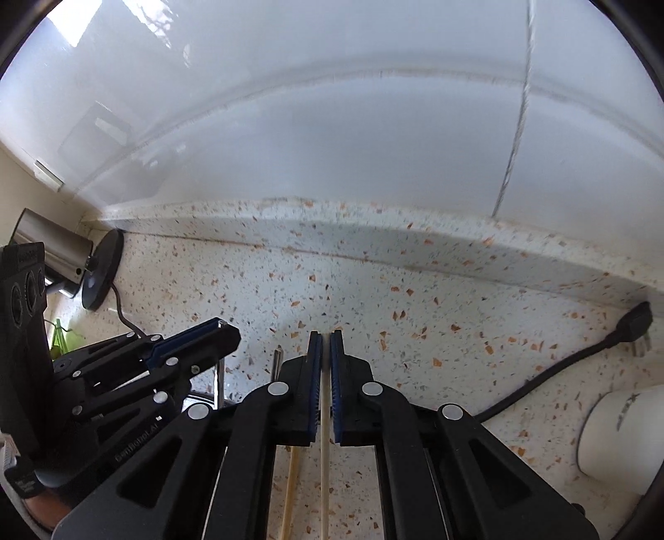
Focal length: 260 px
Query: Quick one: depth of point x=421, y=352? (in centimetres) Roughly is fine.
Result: 15 cm
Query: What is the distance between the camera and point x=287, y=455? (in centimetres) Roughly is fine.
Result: 14 cm
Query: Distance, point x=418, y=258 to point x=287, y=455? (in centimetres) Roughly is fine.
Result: 16 cm
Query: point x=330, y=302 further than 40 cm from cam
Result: No
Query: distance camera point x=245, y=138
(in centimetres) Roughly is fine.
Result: 12 cm
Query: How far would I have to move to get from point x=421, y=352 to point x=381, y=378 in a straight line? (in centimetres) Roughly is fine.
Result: 3 cm
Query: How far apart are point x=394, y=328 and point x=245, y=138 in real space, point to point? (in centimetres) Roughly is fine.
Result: 14 cm
